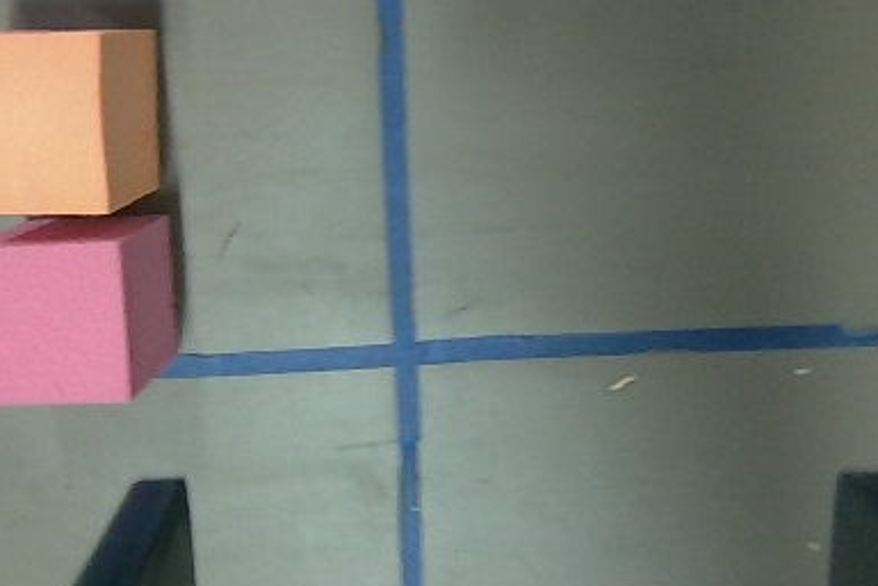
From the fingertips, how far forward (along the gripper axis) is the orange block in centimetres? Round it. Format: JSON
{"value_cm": 21}
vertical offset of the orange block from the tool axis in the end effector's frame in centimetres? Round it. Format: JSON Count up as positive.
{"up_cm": 4}
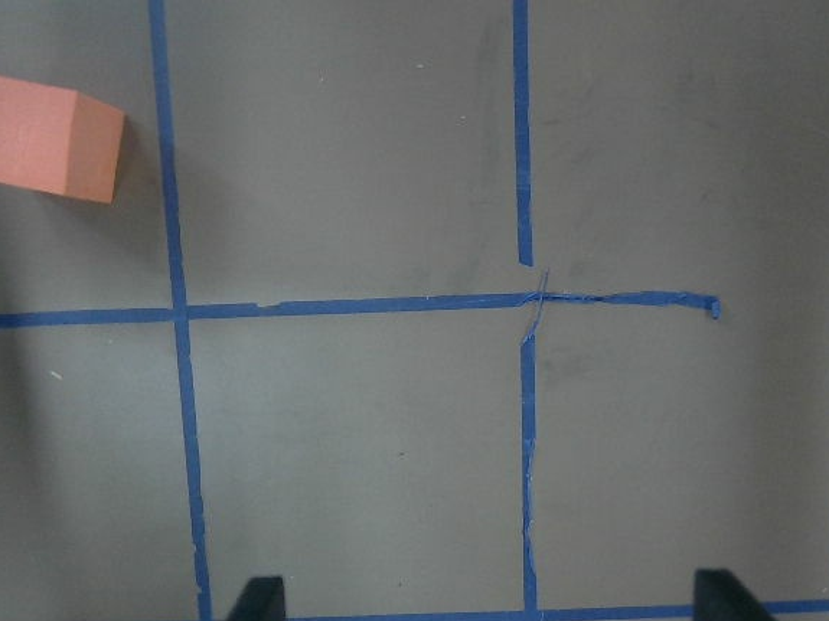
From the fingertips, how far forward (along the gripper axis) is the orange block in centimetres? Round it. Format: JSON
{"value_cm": 25}
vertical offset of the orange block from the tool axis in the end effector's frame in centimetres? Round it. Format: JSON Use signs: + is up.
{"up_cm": 16}
